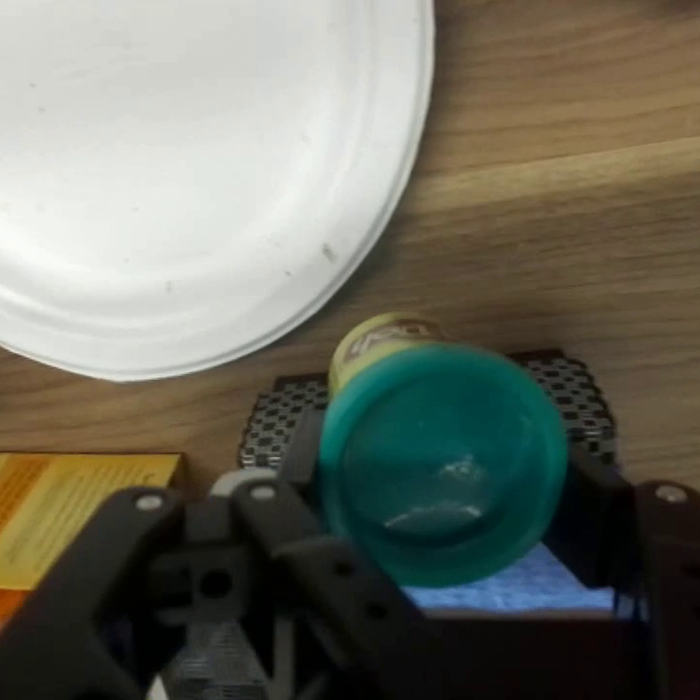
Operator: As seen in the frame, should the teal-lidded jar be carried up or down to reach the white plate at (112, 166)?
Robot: up
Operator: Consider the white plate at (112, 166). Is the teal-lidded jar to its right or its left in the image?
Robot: right
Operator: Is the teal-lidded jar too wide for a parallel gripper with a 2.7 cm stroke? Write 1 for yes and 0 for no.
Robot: 1
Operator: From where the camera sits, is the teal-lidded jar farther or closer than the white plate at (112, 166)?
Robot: closer
